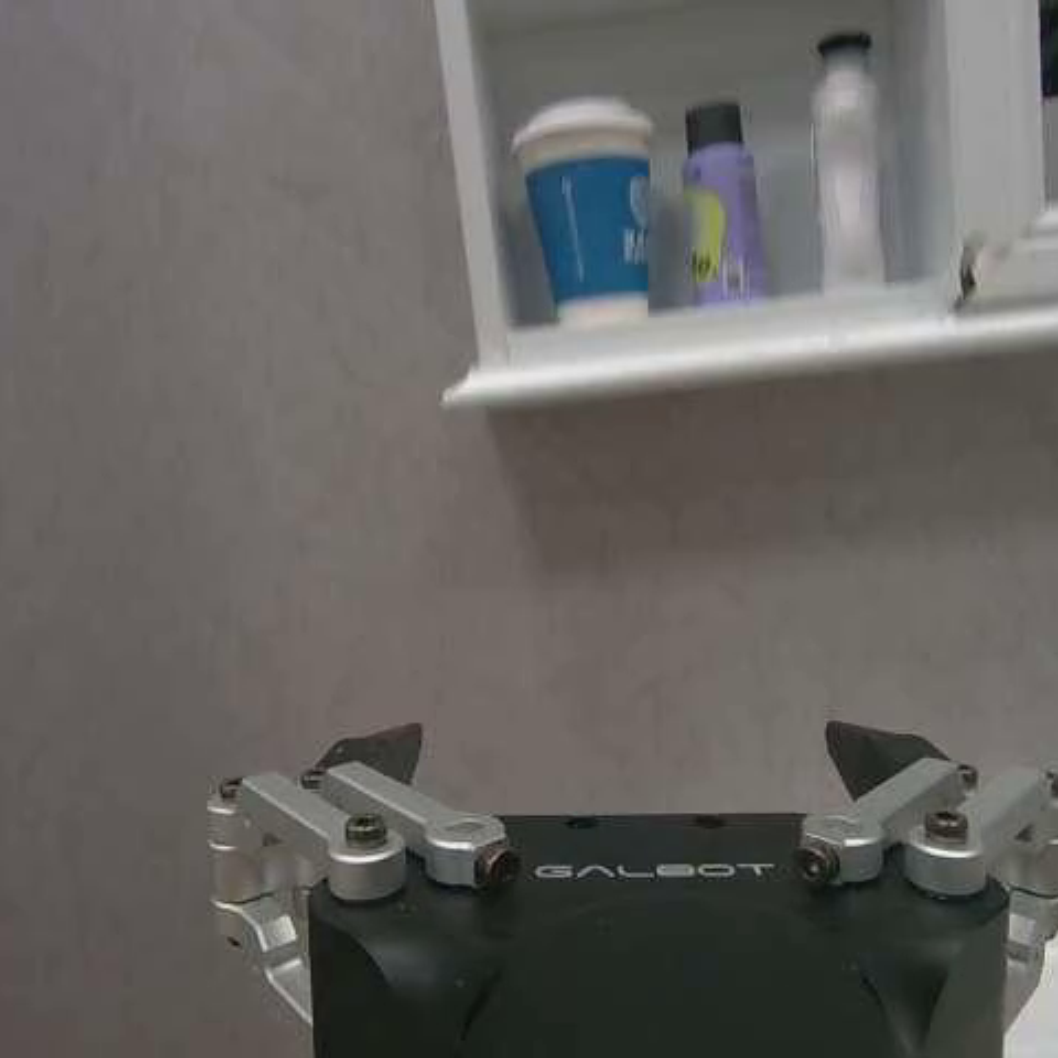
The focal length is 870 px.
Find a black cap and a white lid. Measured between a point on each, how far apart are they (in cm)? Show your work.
Black cap: at (717, 122), depth: about 51.8 cm
White lid: at (574, 115), depth: about 50.2 cm
Offset in the image plane: about 8.6 cm
Depth offset = 51.8 - 50.2 = 1.6 cm
Straight-line distance = sqrt(offset in the image plane^2 + depth offset^2) = sqrt(8.6^2 + 1.6^2) = 8.7 cm
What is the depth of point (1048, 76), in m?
0.490
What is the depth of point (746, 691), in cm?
64.6
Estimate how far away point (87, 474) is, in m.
0.658
